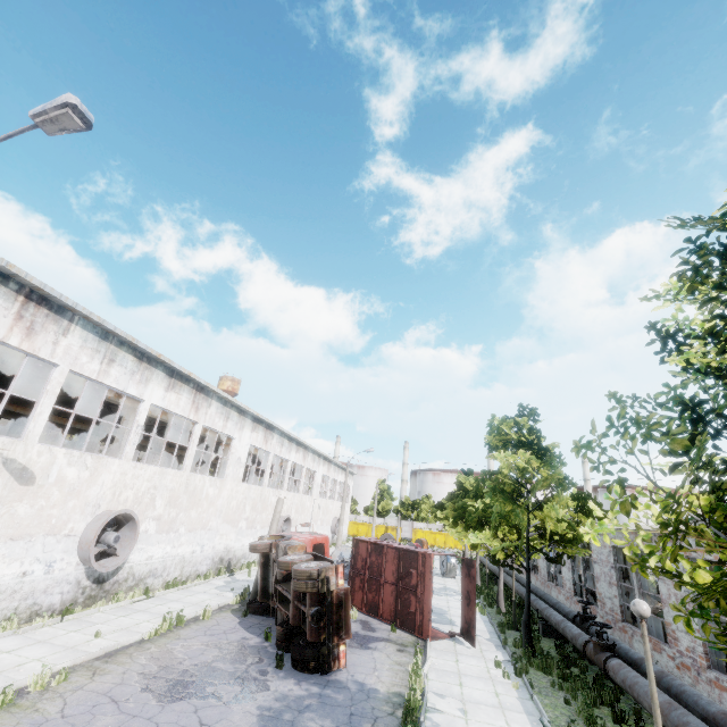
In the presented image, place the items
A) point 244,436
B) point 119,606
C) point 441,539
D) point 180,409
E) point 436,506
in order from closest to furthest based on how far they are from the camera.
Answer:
1. point 119,606
2. point 180,409
3. point 244,436
4. point 436,506
5. point 441,539

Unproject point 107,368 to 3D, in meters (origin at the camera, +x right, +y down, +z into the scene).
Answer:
(-10.10, 0.20, 14.33)

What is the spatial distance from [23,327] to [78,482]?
5.81 meters

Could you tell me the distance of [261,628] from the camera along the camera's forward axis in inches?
541

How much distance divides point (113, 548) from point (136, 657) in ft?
17.8

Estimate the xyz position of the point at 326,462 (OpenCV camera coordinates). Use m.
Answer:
(-4.39, 11.82, 43.22)

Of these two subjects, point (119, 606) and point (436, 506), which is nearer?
point (119, 606)

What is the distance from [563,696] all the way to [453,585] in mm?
19076

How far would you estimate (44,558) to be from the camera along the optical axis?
12234 mm

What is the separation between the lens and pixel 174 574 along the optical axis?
18375 millimetres

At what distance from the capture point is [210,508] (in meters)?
21.2

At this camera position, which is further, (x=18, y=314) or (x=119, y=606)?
(x=119, y=606)

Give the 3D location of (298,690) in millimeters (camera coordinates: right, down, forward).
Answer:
(-1710, 8549, 9516)

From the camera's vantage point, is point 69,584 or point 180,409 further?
point 180,409

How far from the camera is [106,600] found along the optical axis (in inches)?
574

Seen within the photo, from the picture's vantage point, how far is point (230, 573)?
74.5 feet

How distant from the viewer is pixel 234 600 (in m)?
16.4

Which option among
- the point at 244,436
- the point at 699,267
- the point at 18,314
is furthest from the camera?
the point at 244,436

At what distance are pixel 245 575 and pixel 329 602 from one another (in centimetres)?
1505

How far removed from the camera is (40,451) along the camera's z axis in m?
12.0

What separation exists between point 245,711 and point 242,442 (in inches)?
679

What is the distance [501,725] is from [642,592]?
10353mm

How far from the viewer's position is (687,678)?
39.8ft
